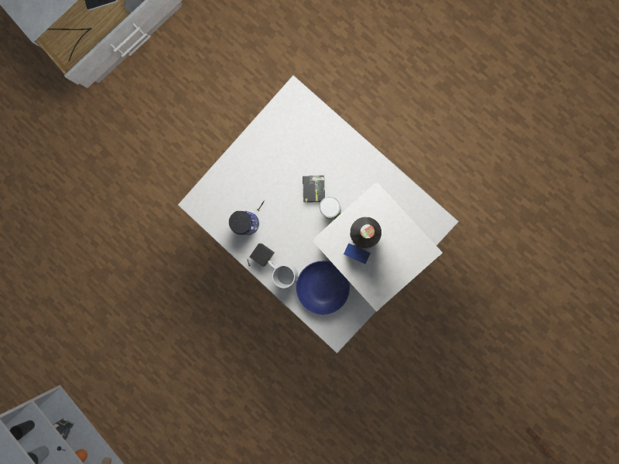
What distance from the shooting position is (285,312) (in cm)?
249.9

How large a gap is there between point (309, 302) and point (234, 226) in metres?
0.355

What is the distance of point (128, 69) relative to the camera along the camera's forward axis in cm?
259.1

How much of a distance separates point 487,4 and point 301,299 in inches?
72.49

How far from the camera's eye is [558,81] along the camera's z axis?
7.911ft

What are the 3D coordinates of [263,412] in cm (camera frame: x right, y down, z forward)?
(-23.5, 92.2, 249.8)

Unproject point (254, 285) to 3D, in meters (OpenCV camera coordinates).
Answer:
(-0.284, 0.276, 2.514)

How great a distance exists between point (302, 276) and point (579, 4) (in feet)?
6.613

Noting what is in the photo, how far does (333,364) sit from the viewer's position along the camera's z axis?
2.474 meters

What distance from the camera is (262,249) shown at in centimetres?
160.5

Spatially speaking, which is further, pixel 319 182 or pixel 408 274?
pixel 319 182

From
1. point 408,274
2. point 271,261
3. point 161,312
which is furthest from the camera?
point 161,312

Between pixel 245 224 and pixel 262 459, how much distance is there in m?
1.522

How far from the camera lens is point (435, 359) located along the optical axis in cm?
243.4

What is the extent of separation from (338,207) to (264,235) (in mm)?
295

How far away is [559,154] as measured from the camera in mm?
2404

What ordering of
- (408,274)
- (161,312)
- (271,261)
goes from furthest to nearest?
(161,312) → (271,261) → (408,274)

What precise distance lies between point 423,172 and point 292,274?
1117 mm

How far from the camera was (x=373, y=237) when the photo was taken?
3.723ft

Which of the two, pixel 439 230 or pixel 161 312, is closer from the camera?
pixel 439 230

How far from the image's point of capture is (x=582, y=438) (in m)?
2.370

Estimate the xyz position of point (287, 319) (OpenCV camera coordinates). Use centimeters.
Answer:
(-11.2, 44.4, 249.7)

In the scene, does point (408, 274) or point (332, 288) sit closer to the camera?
point (408, 274)
